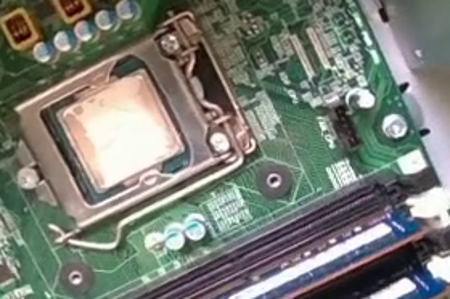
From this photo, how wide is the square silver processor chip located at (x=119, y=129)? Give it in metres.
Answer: Roughly 0.032 m.
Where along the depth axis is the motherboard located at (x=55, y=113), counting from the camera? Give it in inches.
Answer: Roughly 8.1 in.
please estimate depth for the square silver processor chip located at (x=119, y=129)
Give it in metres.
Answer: Roughly 0.206 m.
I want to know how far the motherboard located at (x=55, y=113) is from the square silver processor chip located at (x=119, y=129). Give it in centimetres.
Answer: Roughly 2.2 cm.
